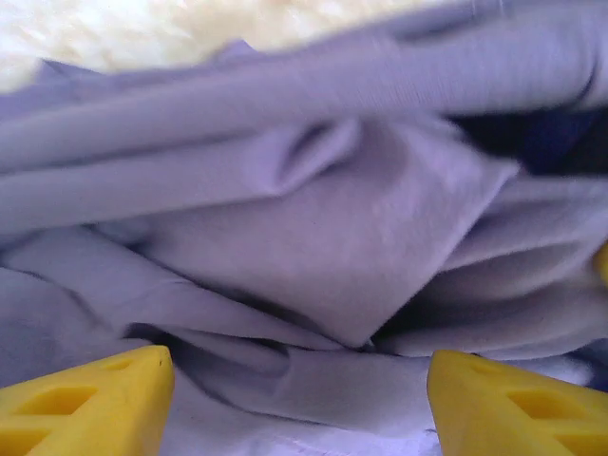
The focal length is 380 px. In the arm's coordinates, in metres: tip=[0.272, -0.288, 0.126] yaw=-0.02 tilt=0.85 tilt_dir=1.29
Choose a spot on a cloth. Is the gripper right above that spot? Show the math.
Cloth: at (283, 218)
Going straight down, the gripper lands at: (272, 368)
Gap right in the image ≈ -0.006 m (as if seen from straight overhead; perspective puts the point's pixel right of the landing spot)
Gap up in the image ≈ 0.039 m
Image right, in the arm's axes = (cos(yaw), sin(yaw)) = (cos(-0.02), sin(-0.02)) = (1.000, -0.020)
Image up, in the arm's axes = (-sin(yaw), cos(yaw)) = (0.020, 1.000)
Move = gap right * image right + gap up * image up = -0.006 * (1.000, -0.020) + 0.039 * (0.020, 1.000) = (-0.005, 0.039) m
Goal = tip + move = (0.272, -0.288) + (-0.005, 0.039) = (0.267, -0.249) m
Length of the move = sqrt((-0.005)^2 + 0.039^2) = 0.039 m
Lined up (within 0.02 m)? 0.039 >= 0.02, so no
